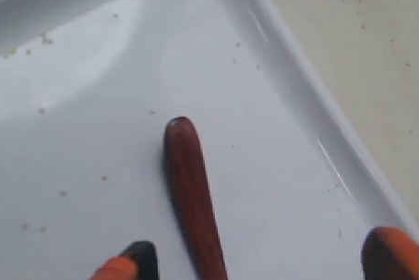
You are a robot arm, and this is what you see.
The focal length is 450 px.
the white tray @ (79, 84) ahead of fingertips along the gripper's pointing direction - 7 cm
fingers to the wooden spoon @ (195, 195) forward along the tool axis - 6 cm
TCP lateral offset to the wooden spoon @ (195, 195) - 3 cm left
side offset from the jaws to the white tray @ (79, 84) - 7 cm left
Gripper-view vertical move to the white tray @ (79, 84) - Up
